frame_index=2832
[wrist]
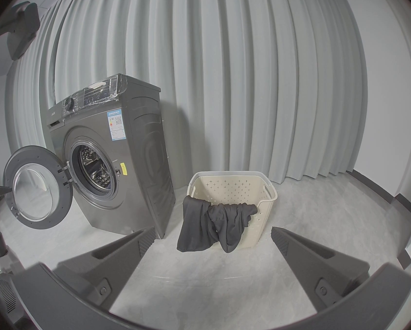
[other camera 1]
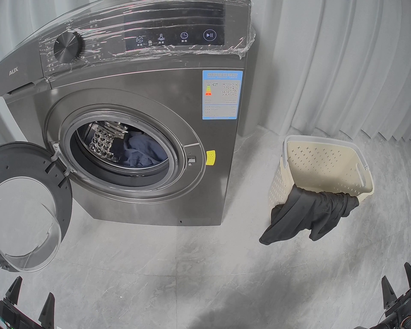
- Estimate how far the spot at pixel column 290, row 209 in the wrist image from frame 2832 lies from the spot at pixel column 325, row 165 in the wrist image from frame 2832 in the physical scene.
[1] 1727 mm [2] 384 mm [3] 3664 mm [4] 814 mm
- 4
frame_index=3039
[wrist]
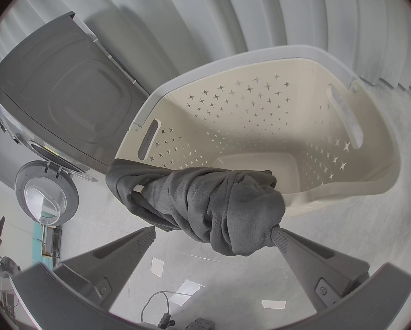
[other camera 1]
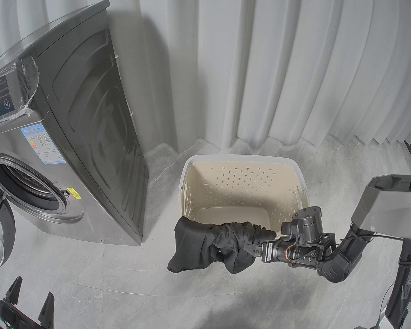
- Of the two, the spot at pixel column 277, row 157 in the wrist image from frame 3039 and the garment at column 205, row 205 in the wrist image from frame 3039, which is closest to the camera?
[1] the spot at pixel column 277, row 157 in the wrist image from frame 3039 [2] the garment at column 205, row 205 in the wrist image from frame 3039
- 2
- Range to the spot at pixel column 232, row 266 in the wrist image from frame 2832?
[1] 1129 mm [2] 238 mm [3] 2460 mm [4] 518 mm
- 4
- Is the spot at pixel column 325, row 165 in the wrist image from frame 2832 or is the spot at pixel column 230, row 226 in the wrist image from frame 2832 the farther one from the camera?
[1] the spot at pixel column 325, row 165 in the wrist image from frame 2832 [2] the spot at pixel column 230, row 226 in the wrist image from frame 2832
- 1
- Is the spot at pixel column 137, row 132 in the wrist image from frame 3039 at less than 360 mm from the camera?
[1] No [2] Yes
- 2
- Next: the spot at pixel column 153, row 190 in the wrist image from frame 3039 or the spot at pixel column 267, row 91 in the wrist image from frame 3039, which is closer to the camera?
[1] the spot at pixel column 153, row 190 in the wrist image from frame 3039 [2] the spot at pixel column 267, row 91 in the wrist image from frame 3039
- 1
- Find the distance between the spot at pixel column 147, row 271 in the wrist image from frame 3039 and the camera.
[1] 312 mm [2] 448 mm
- 2
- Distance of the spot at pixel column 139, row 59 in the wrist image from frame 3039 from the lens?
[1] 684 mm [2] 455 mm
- 2
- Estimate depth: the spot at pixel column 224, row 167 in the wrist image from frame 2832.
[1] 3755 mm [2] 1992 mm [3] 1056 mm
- 3
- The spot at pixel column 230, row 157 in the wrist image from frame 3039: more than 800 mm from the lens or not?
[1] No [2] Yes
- 1
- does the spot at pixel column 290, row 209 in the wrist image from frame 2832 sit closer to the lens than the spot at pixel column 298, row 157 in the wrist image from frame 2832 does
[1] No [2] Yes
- 2
